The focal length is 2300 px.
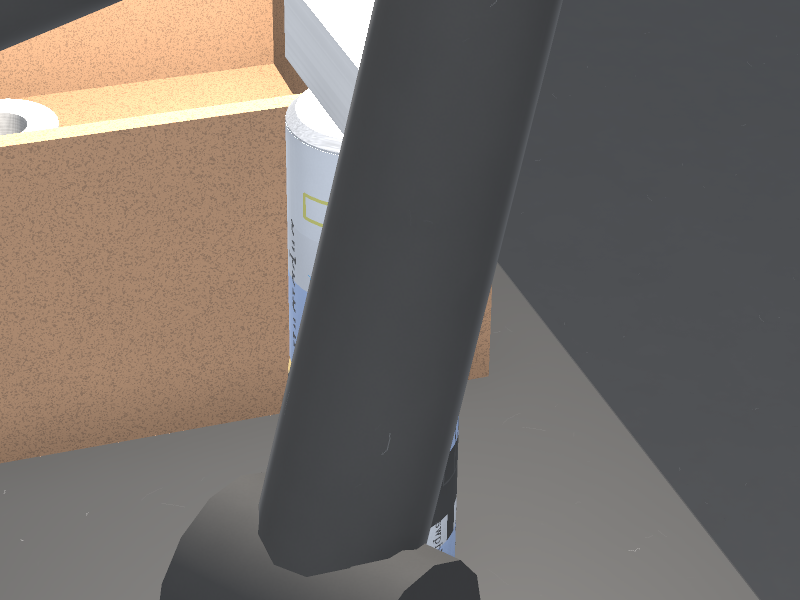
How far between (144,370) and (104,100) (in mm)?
357

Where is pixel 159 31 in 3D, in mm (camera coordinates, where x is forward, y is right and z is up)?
(1424, -149, 166)

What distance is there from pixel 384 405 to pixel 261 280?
384 millimetres

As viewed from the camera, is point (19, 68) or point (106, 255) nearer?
point (106, 255)

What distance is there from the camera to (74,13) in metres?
0.598

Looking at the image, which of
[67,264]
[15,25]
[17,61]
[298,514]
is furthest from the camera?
[17,61]

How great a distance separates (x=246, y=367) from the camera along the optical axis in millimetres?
1118

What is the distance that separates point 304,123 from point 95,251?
0.626 feet

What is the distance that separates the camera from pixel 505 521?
1067mm

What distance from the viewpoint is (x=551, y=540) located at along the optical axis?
1.056 meters

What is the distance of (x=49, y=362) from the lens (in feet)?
3.547

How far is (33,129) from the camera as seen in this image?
4.403 ft

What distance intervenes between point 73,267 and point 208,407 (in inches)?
4.32

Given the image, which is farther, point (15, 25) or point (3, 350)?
point (3, 350)

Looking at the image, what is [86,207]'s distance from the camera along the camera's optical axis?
1.044 m

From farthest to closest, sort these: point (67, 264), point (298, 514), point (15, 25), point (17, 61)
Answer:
point (17, 61) > point (67, 264) > point (298, 514) > point (15, 25)

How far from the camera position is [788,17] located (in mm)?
3731

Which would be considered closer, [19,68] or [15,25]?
[15,25]

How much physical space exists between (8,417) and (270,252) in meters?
0.147

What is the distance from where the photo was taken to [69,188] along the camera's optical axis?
3.400ft

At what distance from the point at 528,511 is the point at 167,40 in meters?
0.485

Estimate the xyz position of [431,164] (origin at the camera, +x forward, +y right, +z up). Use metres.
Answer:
(0.699, 0.010, 0.041)

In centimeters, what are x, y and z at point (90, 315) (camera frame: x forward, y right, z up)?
(107.5, -14.5, -0.7)
